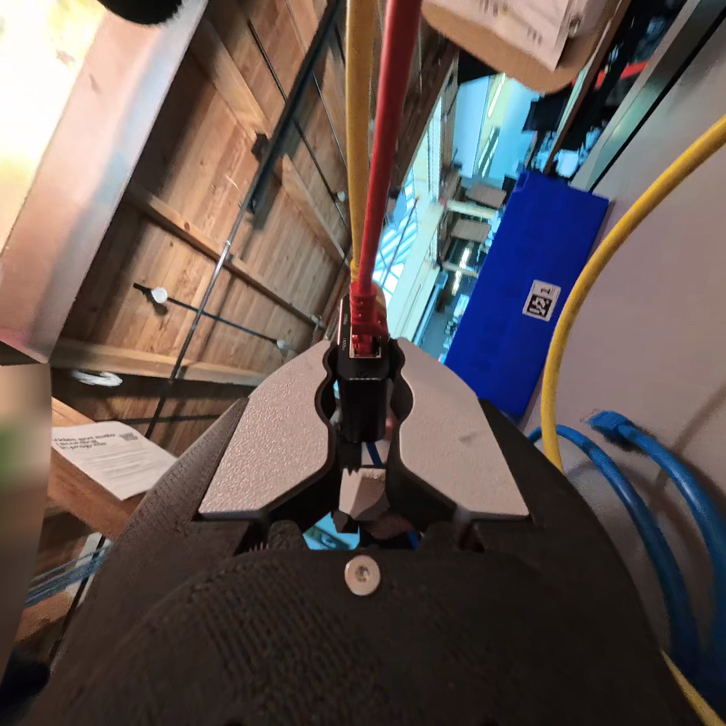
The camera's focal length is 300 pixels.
Input: Camera distance of the point at <676, 658>, in centimetres? Digits only.
Output: 9.0
Input: I'd like to know which is nearer the camera: the point at <666, 392> or the point at <619, 7>.
Output: point at <666, 392>
Input: From where this photo was taken, how far away is the point at <64, 130>, in centimetres? Digits only.
Output: 145.5
Input: depth check: the point at <557, 155> beyond the point at <641, 59>? Return a boolean.
Output: True
Input: Along the viewing direction, how far away is the point at <318, 637>, in centimetres? Digits only.
Output: 4.3
Input: Quick check: how far is the point at <318, 637> from the point at <619, 7>, in centimetres? Digits only.
Output: 197.5
Input: Distance between the point at <641, 59> and the point at <666, 392> please
(Unit: centimetres) Digits only.
Output: 334.4
